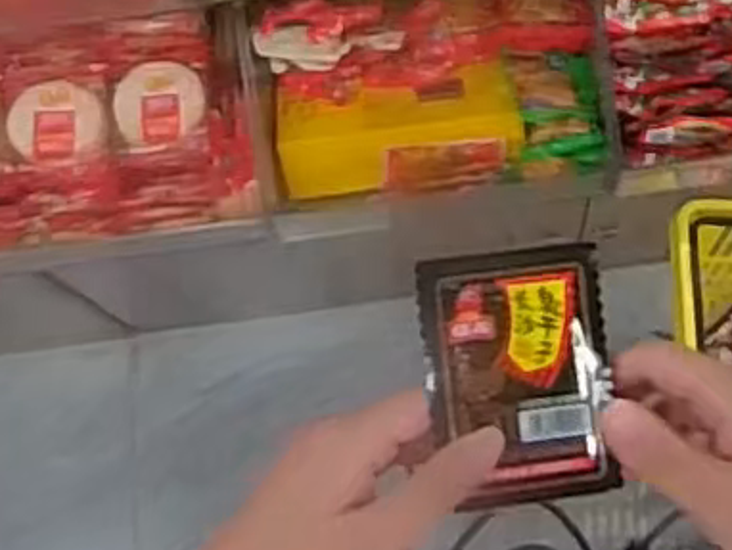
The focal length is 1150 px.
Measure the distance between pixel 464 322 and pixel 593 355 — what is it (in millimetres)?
50

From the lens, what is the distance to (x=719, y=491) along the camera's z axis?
0.407 metres

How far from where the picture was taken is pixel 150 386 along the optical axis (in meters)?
1.664

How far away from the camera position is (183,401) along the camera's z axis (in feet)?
5.430

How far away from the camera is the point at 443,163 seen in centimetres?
101.1

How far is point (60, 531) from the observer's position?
1.637 meters

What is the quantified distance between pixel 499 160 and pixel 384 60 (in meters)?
0.137

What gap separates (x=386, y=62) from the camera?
3.368ft

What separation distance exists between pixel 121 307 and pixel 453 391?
109.5 cm

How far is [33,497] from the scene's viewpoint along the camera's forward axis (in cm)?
165.1

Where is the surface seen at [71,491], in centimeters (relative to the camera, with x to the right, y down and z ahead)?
(-39.1, 28.8, 165.0)

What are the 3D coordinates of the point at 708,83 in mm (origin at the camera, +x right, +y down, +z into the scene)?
(296, -165, 961)

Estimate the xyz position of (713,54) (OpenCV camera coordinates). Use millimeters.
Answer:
(306, -194, 975)

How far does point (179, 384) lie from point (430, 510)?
1.270 meters

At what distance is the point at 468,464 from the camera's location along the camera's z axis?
427mm

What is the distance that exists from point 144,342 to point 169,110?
0.743 m

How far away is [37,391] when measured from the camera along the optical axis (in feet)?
5.541

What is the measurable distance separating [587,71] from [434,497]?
0.671m
